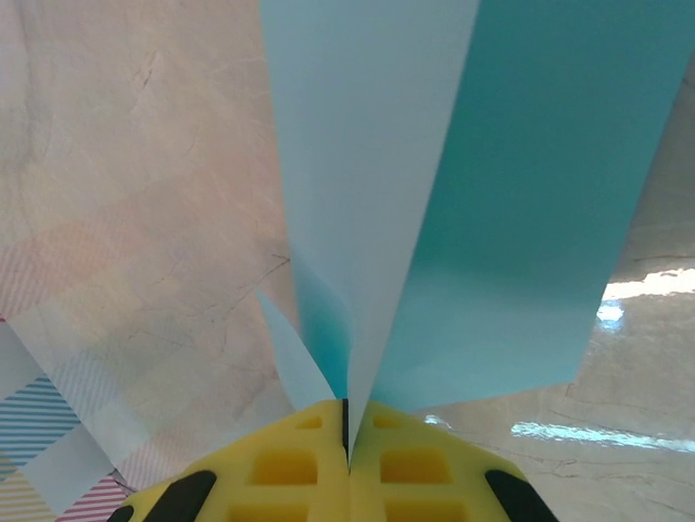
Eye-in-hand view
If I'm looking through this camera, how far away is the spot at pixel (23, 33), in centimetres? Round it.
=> 18 centimetres
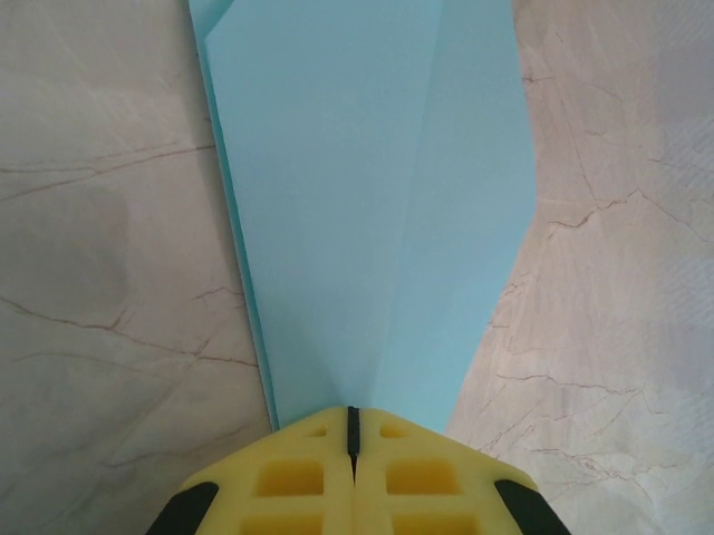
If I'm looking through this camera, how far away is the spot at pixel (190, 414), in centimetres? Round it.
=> 8 centimetres
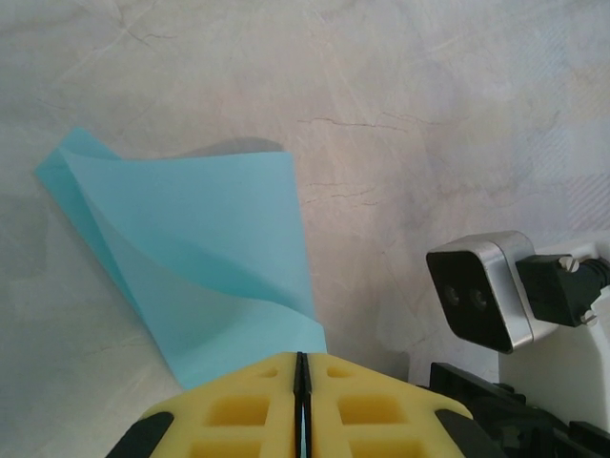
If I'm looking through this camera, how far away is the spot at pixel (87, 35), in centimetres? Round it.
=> 10 centimetres
